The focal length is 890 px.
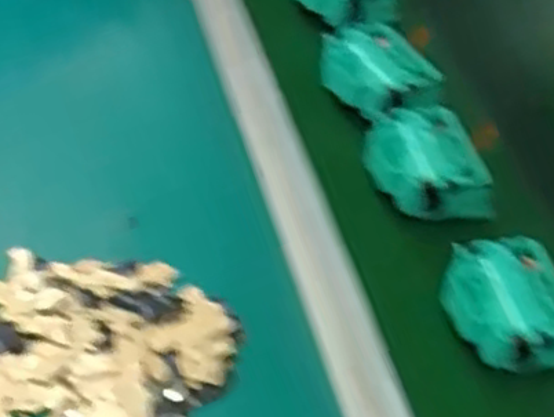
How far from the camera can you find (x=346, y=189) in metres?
0.71

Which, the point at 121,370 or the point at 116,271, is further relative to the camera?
the point at 116,271

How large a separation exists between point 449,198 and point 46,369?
28.5cm

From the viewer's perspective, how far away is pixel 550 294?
54.5 centimetres

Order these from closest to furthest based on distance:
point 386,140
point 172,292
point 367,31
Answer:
point 172,292
point 386,140
point 367,31

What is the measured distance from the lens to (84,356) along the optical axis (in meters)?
0.48

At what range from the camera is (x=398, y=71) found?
0.68m

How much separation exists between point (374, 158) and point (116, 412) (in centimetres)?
26.1

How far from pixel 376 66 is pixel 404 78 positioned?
0.02 m

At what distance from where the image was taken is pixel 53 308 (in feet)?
1.67

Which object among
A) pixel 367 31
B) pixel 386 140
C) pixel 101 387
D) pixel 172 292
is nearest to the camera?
pixel 101 387

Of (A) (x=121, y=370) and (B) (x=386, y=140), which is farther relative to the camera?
(B) (x=386, y=140)

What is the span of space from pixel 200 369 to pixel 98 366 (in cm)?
5.7

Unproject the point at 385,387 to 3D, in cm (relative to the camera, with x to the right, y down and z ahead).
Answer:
(7.4, 12.4, 61.9)

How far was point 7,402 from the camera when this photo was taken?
46.3 centimetres

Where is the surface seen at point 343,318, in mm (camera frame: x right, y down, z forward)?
(46, 78, 630)

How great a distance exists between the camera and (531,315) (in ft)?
1.74

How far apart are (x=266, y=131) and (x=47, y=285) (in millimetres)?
258

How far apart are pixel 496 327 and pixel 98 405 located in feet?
0.76

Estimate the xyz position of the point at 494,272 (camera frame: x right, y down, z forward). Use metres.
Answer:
(0.130, 0.039, 0.548)

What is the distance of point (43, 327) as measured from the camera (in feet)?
1.65

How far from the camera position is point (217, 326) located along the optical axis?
515mm
